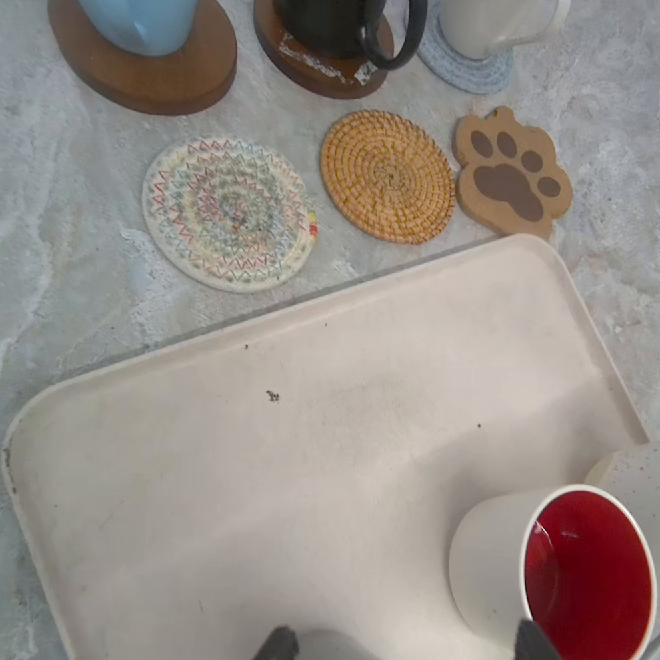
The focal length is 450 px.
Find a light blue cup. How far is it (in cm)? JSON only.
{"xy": [143, 14], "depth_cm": 25.5}
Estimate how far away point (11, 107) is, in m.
0.261
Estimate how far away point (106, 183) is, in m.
0.270
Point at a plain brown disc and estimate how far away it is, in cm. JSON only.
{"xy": [179, 84], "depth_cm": 28.9}
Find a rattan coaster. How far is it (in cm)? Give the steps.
Position in the image: (388, 175)
Edges: (334, 123), (441, 230)
Size in the image = √((441 − 334)² + (230 − 123)²) = 151 px
Physical size ≈ 10.8 cm
Depth = focal length × physical size / size in the image = 450 × 10.8 / 151 = 32.2 cm
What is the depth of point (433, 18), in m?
0.396
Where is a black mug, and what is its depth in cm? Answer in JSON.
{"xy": [330, 14], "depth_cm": 30.9}
